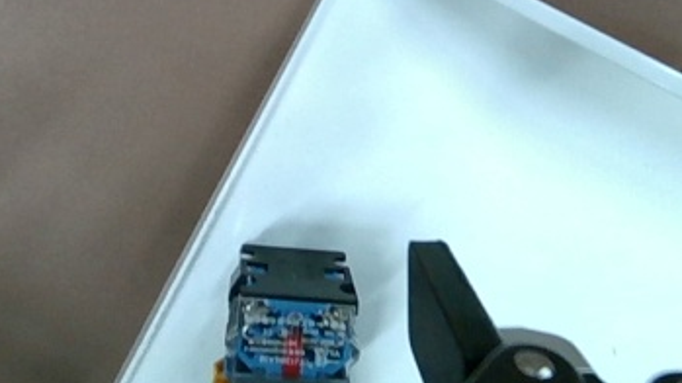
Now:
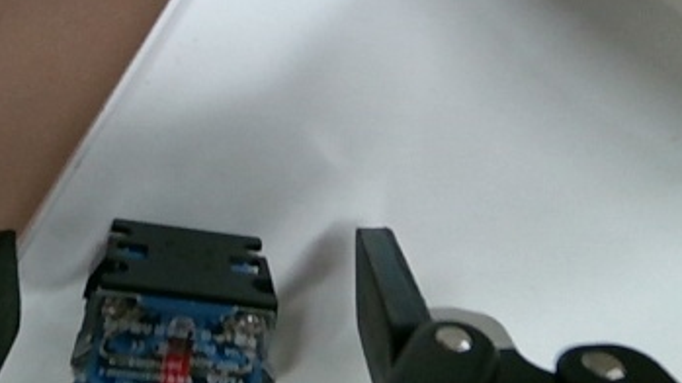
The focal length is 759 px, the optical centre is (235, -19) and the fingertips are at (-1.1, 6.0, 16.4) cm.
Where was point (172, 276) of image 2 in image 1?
[286, 285]
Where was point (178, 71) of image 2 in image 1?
[277, 141]
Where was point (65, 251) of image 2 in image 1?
[211, 268]
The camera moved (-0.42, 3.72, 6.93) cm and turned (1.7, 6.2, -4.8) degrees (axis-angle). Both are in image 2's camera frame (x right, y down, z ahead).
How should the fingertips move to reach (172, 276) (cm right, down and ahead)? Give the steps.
Same point in image 1: (286, 285)
Lens distortion: small
Corrected for the turn = (286, 285) rotated by (-1.7, -6.2, 4.8) degrees = (177, 311)
Shift in y = 311 − 276 = 35 px
Pixels from centre = 311 − (-19) = 330 px
Depth = (focal length × move down − pixels from centre × move ahead) / shift = (759 × 3.72 − 330 × 6.93) / 35 = (2823.48 − 2286.9) / 35 = 536.58 / 35 = 15.3 cm
Right of the camera = (x − centre x) × depth / focal length = (172 − 235) × 15.3 / 759 = -1.3 cm
Down from the camera = (y − centre y) × depth / focal length = (276 − (-19)) × 15.3 / 759 = 5.9 cm
Offset = (right, down, depth) − fingertips = (-1.3, 5.9, 15.3) − (-1.1, 6.0, 16.4) = (-0.2, -0.1, -1.1) cm
Is that point where the fingertips would close? yes
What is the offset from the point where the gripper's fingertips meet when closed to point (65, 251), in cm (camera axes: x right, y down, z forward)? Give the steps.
Same point in image 1: (211, 268)
Lens distortion: small
Corrected for the turn = (211, 268) rotated by (-1.7, -6.2, 4.8) degrees = (102, 291)
Shift in y = 291 − 251 = 40 px
Pixels from centre = 291 − (-19) = 310 px
Depth = (focal length × move down − pixels from centre × move ahead) / shift = (759 × 3.72 − 310 × 6.93) / 40 = (2823.48 − 2148.3) / 40 = 675.18 / 40 = 16.9 cm
Right of the camera = (x − centre x) × depth / focal length = (65 − 235) × 16.9 / 759 = -3.8 cm
Down from the camera = (y − centre y) × depth / focal length = (251 − (-19)) × 16.9 / 759 = 6.0 cm
Offset = (right, down, depth) − fingertips = (-3.8, 6.0, 16.9) − (-1.1, 6.0, 16.4) = (-2.7, 0.0, 0.5) cm
Is that point where the fingertips would close? maybe
